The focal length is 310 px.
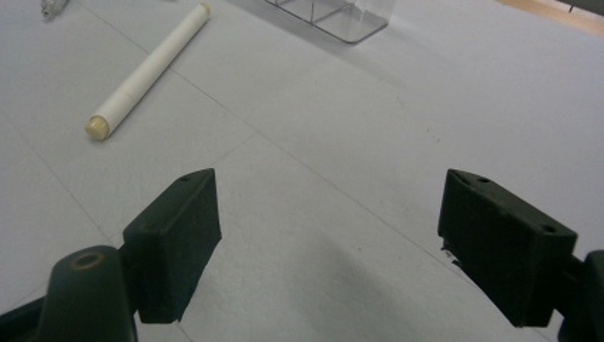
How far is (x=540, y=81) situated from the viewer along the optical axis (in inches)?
9.20

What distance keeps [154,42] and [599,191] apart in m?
0.302

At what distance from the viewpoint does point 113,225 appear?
140 millimetres

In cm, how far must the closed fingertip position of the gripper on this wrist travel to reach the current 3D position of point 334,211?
4.4

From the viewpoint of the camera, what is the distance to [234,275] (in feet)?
0.429

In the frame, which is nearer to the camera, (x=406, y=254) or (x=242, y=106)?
(x=406, y=254)

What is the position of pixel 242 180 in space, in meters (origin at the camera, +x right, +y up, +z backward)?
(-0.030, -0.005, -0.161)

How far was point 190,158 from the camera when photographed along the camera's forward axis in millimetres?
167

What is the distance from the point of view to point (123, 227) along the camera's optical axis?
0.459 feet

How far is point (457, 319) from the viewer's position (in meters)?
0.127

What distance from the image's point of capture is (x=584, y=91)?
0.749 feet

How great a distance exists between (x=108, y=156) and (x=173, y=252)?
12.4 centimetres

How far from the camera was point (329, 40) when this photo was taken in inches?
9.78

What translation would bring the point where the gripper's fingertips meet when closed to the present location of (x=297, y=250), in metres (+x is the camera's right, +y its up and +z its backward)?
(-0.011, -0.029, -0.028)

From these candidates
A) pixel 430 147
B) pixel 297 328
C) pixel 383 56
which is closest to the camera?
pixel 297 328

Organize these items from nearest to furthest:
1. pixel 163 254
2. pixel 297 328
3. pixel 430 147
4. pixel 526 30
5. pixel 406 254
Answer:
pixel 163 254
pixel 297 328
pixel 406 254
pixel 430 147
pixel 526 30

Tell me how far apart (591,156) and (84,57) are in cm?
33.6

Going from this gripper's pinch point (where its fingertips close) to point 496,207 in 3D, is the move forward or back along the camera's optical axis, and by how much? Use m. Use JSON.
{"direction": "back", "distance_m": 0.040}

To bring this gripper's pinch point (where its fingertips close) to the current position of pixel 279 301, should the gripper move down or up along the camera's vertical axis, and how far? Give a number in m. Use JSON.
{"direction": "down", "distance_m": 0.047}

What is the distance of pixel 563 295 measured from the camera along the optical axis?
2.46 inches

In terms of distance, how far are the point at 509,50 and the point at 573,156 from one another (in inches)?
4.59

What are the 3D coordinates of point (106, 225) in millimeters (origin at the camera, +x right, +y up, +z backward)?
(-89, -25, -140)

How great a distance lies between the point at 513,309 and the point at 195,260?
0.249ft

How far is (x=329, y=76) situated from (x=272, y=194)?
0.106m

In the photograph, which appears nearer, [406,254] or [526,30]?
[406,254]

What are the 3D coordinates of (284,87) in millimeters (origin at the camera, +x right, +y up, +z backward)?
(-12, 56, -208)

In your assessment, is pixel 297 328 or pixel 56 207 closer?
pixel 297 328
